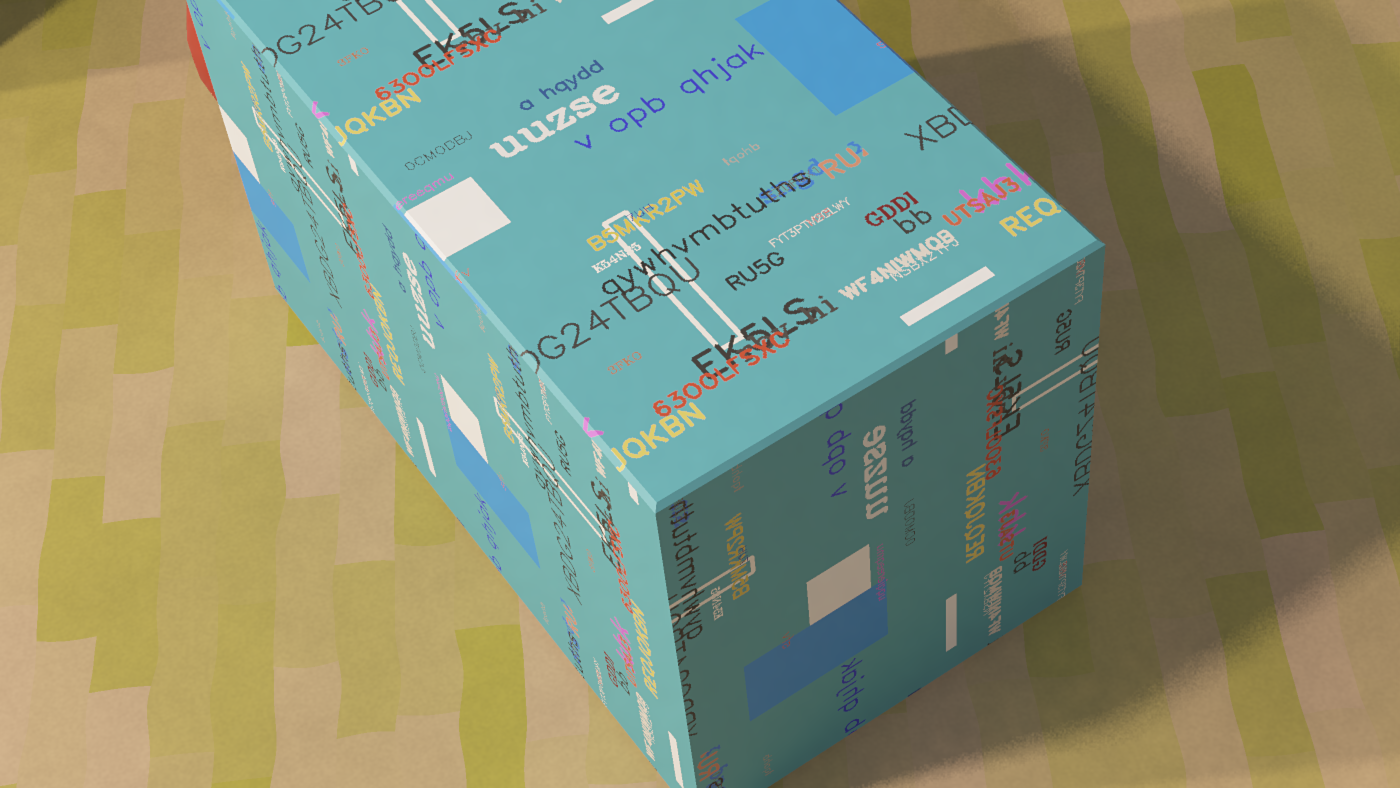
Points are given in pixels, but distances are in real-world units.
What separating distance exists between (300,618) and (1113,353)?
5.43 inches

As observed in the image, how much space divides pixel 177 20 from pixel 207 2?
11.3 centimetres

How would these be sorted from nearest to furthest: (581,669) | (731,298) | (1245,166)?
(731,298)
(581,669)
(1245,166)

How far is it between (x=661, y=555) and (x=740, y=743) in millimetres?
54

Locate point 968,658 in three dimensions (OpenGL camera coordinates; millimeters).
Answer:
(41, -40, -399)

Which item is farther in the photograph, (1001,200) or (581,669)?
(581,669)

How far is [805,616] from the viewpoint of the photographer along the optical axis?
1.183 ft

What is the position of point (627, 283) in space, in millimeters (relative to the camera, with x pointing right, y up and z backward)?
(-9, 14, -344)

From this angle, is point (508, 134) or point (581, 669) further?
point (581, 669)

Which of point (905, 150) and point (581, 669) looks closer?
point (905, 150)

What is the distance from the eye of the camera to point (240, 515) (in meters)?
0.426

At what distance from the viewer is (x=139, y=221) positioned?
0.468 meters

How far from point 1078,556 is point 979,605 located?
19 millimetres

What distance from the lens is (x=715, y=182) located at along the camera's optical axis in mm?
354

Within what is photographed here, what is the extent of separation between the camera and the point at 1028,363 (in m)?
0.351

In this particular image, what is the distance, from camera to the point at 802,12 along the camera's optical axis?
1.223 feet

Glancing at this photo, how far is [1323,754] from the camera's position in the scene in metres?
0.385

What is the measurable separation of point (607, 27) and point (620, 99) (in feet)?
0.048

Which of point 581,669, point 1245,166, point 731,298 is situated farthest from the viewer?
point 1245,166

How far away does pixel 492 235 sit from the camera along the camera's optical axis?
13.82 inches

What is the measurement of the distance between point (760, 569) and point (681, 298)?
37 mm

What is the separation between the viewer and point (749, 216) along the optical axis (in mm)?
350

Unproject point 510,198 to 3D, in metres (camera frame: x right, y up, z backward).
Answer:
(-0.025, 0.026, -0.355)
